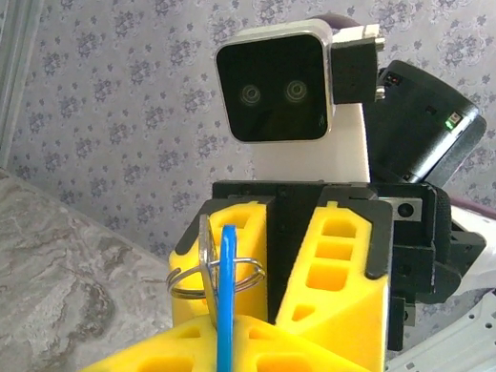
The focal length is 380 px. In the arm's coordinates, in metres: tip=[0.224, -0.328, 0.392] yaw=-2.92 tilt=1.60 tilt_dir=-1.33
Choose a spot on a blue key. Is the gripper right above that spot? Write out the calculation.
Blue key: at (225, 277)
Spot straight below the gripper: below the picture
Error right in the picture ≈ -0.011 m
Error up in the picture ≈ -0.016 m (as if seen from straight overhead; perspective puts the point's pixel above the landing spot)
Picture right, in the arm's axes = (cos(yaw), sin(yaw)) = (cos(-2.92), sin(-2.92)) = (-0.976, -0.220)
Picture up, in the arm's axes = (-sin(yaw), cos(yaw)) = (0.220, -0.976)
Move = error right * picture right + error up * picture up = -0.011 * (-0.976, -0.220) + (-0.016) * (0.220, -0.976) = (0.007, 0.018) m
Target = tip + move = (0.224, -0.328) + (0.007, 0.018) = (0.231, -0.310) m
Distance to move = sqrt(0.007^2 + 0.018^2) = 0.019 m
Lined up (within 0.02 m)? 0.019 < 0.02, so yes
